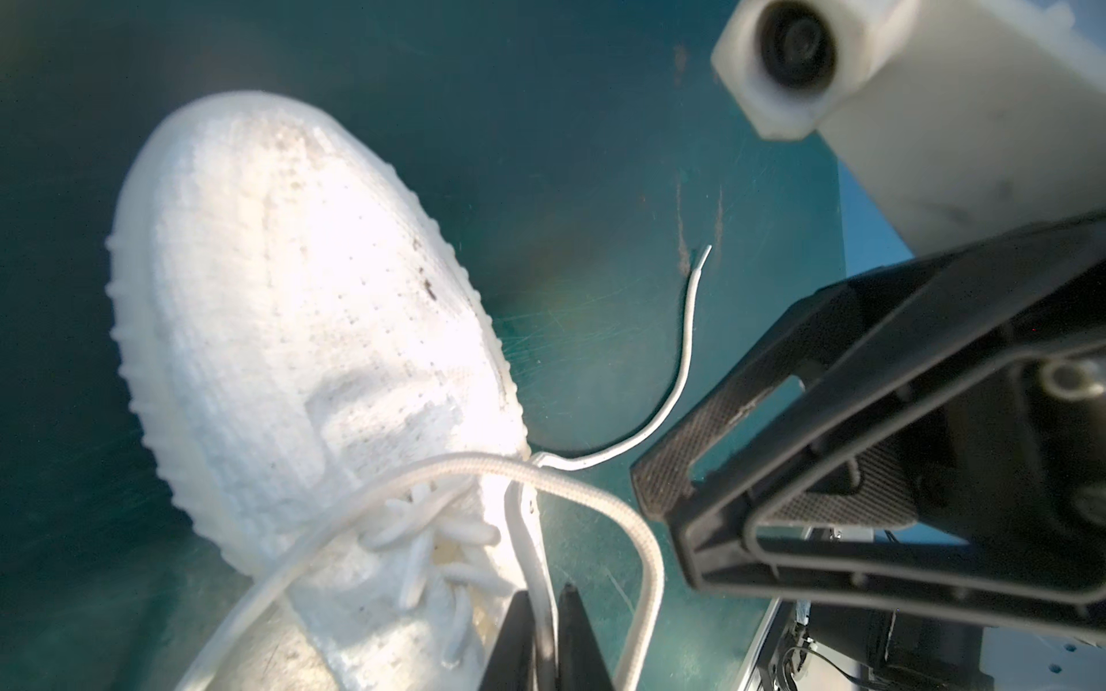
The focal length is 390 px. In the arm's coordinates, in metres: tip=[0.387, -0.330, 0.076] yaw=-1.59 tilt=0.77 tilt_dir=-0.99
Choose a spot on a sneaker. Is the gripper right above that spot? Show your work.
Sneaker: at (313, 368)
Going straight down, the gripper lands at: (503, 571)
Error right in the picture ≈ -0.042 m
Error up in the picture ≈ 0.053 m
Picture right, in the arm's axes = (cos(yaw), sin(yaw)) = (cos(-1.59), sin(-1.59)) = (-0.019, -1.000)
Picture up, in the arm's axes = (-sin(yaw), cos(yaw)) = (1.000, -0.019)
Move = error right × picture right + error up × picture up = -0.042 × (-0.019, -1.000) + 0.053 × (1.000, -0.019) = (0.054, 0.041) m
New position = tip + move = (0.387, -0.330) + (0.054, 0.041) = (0.441, -0.289) m
Distance to move = √(0.054² + 0.041²) = 0.068 m
Lined up (within 0.02 m)? 0.068 ≥ 0.02, so no
